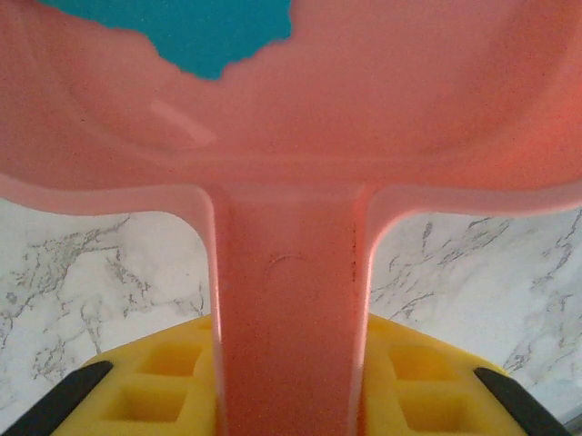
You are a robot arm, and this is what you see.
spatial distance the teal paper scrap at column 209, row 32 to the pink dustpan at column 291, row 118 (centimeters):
3
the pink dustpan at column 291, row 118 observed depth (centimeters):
9
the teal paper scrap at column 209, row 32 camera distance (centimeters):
9
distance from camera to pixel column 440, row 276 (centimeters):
13
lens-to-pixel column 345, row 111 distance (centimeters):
9
